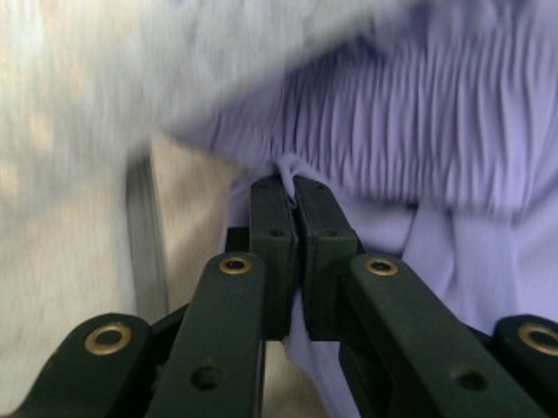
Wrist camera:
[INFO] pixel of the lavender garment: <450, 157>
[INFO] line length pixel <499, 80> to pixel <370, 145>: 4.3 cm
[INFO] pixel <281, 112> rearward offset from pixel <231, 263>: 4.7 cm
